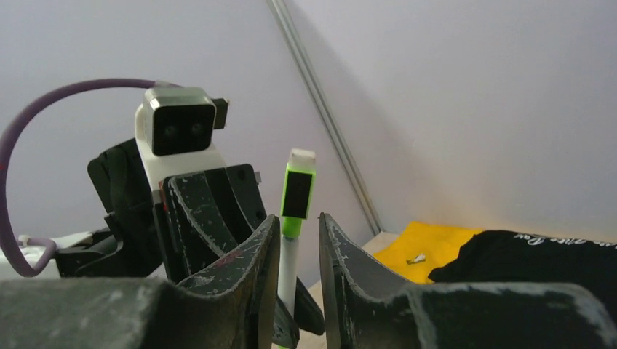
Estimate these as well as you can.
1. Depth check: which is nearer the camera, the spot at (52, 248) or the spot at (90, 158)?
the spot at (52, 248)
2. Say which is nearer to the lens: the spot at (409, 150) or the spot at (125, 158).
the spot at (125, 158)
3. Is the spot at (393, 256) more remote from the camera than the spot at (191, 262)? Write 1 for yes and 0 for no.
1
